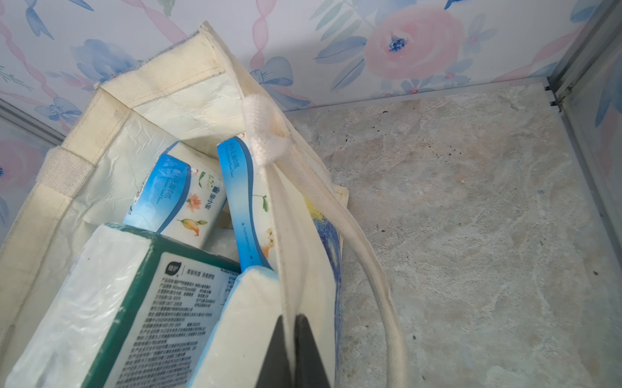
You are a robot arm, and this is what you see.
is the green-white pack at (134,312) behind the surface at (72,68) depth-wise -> no
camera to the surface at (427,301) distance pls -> I'd say 33.1 centimeters.
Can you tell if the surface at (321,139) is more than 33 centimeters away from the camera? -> yes
